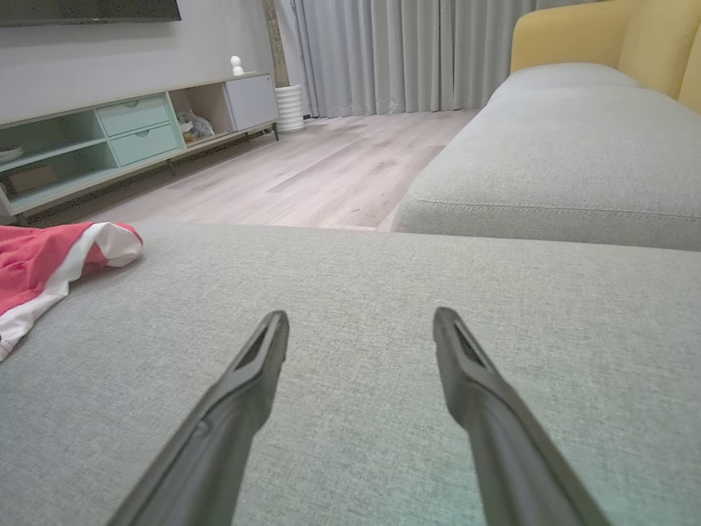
1. From the camera, how far is the curtains at (400, 55)?
The depth of the curtains at (400, 55) is 3.32 m.
2. Along the viewing direction, how far away is the surface at (493, 67)?
The depth of the surface at (493, 67) is 3.07 m.
3. How far off is the curtains at (400, 55) from the surface at (471, 269)?
Going straight from the surface at (471, 269) to the curtains at (400, 55) covers 3.58 m.
